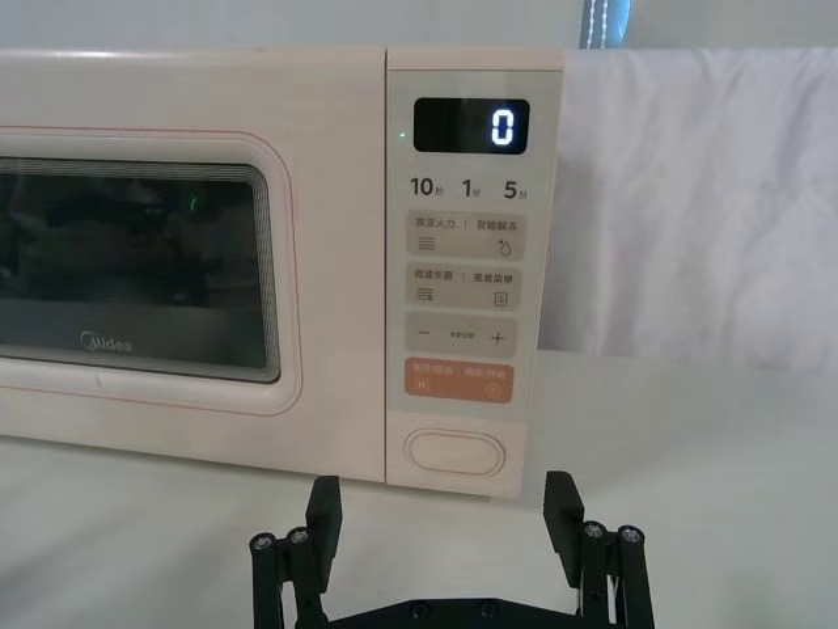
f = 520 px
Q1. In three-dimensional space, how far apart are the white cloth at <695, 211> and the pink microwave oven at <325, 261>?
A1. 18.1 inches

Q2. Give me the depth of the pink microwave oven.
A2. 10.6 inches

